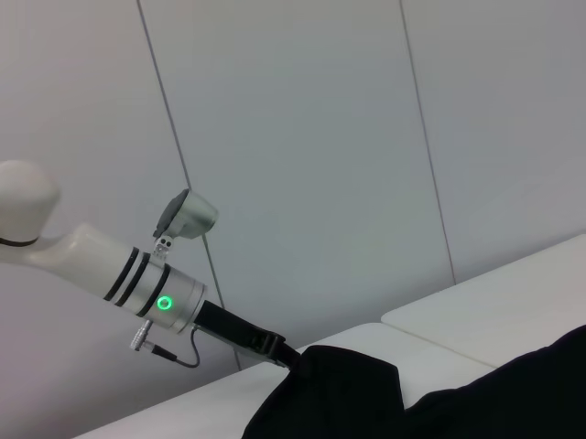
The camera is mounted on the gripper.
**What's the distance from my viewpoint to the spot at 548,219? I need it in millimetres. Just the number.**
987

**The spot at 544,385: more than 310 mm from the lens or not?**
Yes.

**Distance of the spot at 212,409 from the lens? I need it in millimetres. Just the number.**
679

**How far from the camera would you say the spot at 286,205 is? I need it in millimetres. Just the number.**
839

